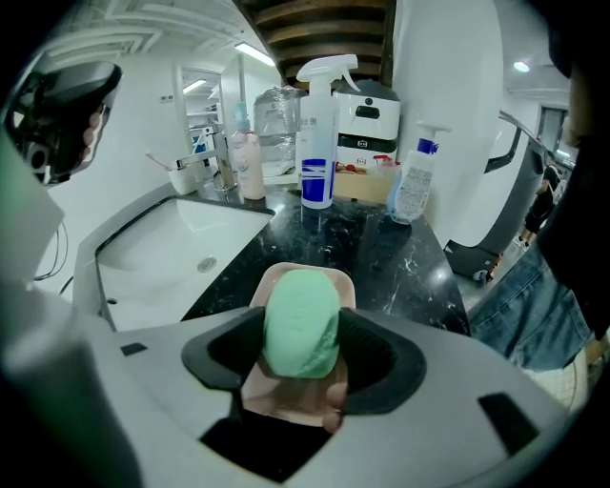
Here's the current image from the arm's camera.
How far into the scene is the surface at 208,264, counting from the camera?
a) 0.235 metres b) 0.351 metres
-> b
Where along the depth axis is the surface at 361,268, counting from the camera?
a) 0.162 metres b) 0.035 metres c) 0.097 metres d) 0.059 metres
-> a
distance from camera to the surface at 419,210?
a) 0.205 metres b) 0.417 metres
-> a
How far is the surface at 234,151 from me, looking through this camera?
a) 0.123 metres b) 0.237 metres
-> b
